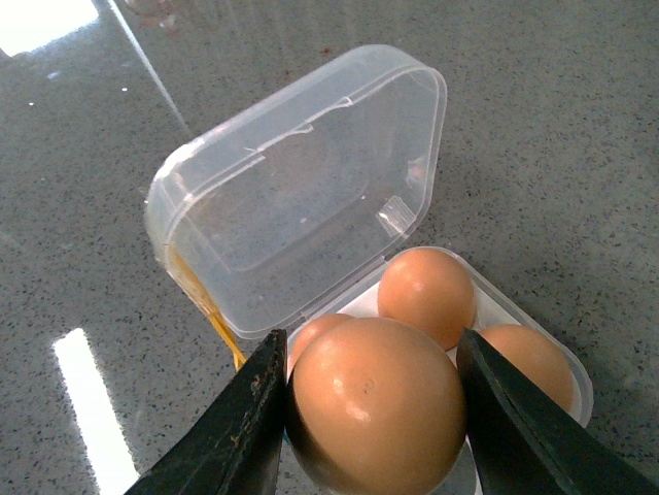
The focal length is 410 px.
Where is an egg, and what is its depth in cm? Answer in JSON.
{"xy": [376, 409], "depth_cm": 7.7}
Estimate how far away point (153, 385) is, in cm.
22.3
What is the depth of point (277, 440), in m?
0.09
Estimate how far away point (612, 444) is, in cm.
16.5
